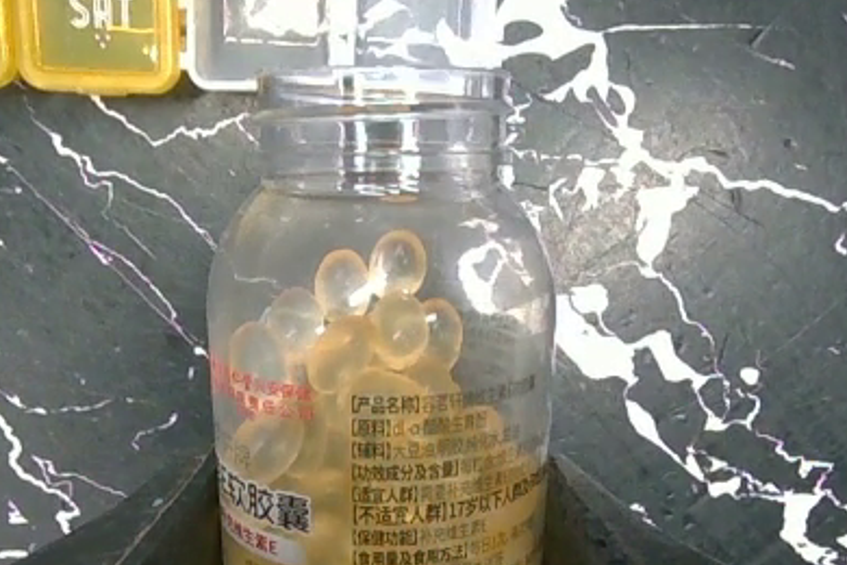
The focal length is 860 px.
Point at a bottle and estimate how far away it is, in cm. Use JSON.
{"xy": [383, 294], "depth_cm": 10.6}
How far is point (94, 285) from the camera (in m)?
0.187
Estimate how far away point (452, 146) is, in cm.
10.8
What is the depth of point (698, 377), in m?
0.198
